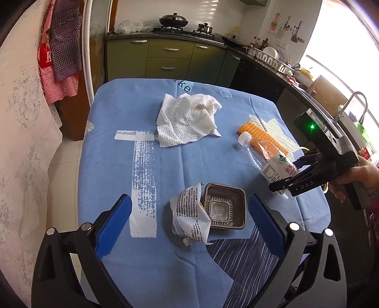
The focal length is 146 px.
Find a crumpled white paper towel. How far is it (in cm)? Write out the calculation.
Position in the image: (187, 118)
Opposite edges: (156, 120), (214, 119)
Size in pixels = sqrt((214 - 156)^2 + (120 - 119)^2) = 58 px
Actual size: about 12.7 cm
Distance from the camera = focal length * actual size / size in pixels = 146 * 12.7 / 58 = 32.0 cm
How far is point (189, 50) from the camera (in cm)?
120.3
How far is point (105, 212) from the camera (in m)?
0.080
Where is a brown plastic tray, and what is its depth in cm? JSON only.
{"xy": [225, 206], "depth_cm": 22.4}
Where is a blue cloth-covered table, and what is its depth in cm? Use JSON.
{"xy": [147, 113], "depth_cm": 32.3}
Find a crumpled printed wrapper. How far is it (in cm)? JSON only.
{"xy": [189, 218], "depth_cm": 16.7}
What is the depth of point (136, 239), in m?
0.166
